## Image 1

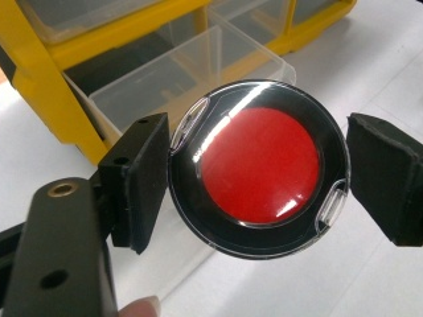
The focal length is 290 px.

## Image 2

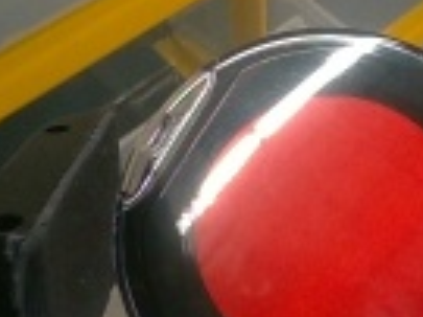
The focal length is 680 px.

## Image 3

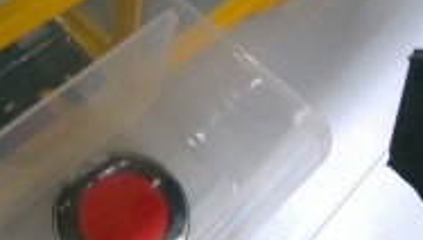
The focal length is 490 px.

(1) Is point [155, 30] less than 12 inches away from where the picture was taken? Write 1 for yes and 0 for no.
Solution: 1
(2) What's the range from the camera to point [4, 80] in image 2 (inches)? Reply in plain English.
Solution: That's 6.5 inches.
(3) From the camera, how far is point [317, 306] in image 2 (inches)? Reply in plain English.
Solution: It's about 3.4 inches away.
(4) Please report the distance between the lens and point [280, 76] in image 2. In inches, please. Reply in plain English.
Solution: Approximately 3.7 inches.
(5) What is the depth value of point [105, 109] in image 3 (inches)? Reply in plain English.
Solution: Roughly 8.3 inches.
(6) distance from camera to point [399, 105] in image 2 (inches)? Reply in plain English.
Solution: It's about 3.6 inches away.
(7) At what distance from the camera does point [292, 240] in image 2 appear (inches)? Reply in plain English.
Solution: I'd say 3.5 inches.
